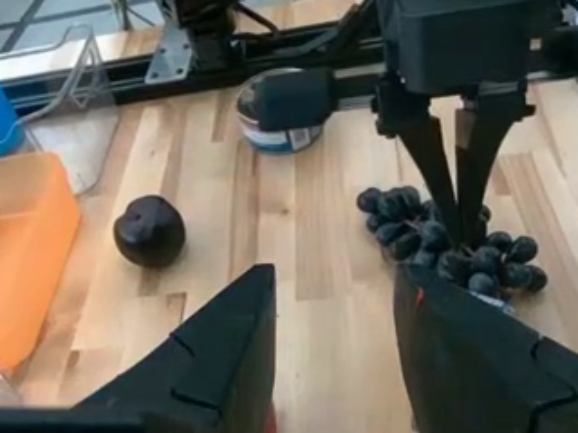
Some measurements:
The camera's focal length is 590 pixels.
1. Say whether the dark fruit at (x=149, y=231) is left of the gripper. Write 1 for yes and 0 for no.
1
